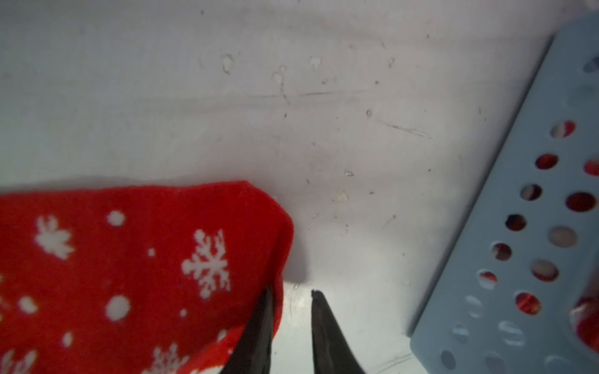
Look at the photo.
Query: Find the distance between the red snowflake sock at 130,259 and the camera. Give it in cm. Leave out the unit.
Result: 7.3
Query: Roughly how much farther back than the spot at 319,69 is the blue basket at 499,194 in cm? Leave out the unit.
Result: 2.5
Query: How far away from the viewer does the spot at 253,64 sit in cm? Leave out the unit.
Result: 7.7
